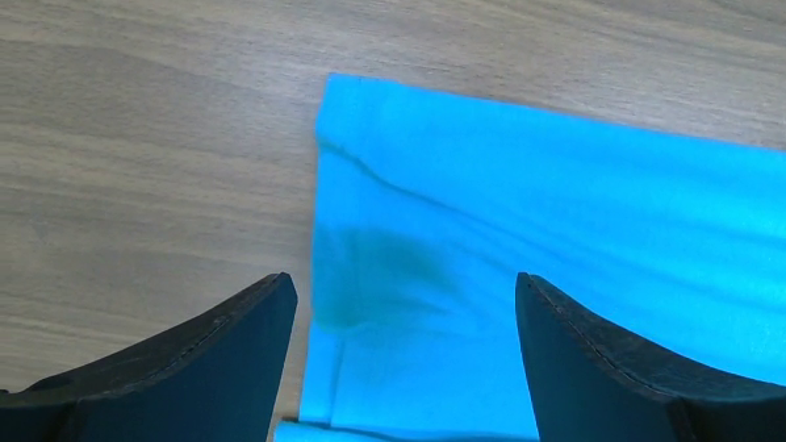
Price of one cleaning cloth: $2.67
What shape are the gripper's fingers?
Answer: They are long and tapered, narrowing to rounded tips.
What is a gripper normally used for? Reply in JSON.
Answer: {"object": "gripper", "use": "grasping and holding things"}
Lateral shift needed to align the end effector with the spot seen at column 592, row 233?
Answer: 7.3 cm to the right.
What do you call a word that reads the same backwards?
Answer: A palindrome
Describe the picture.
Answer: A bright blue piece of fabric lies on a brown wood-grain surface, with two dark gripper fingers reaching in from the bottom corners.
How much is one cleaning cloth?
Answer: One cleaning cloth costs $2.67.
